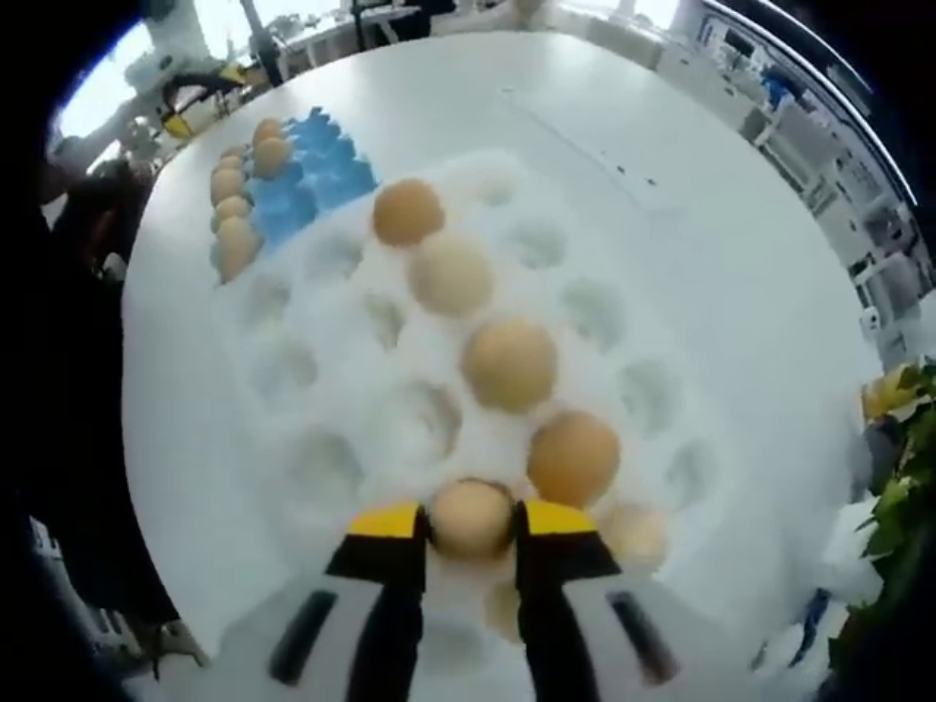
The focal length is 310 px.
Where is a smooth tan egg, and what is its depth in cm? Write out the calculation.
Pixel: (512, 357)
Edge pixels: (489, 323), (534, 406)
Apparent size = sqrt((534 - 489)^2 + (406 - 323)^2) = 94 px
True size: about 3.9 cm
Depth = focal length * true size / apparent size = 310 * 3.9 / 94 = 12.9 cm
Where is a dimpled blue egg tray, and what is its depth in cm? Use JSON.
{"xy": [326, 174], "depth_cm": 18.6}
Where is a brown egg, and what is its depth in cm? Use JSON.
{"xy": [574, 457], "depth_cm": 11.1}
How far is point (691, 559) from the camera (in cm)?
12.6
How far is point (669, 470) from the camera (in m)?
0.14
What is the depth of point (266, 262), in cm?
15.6
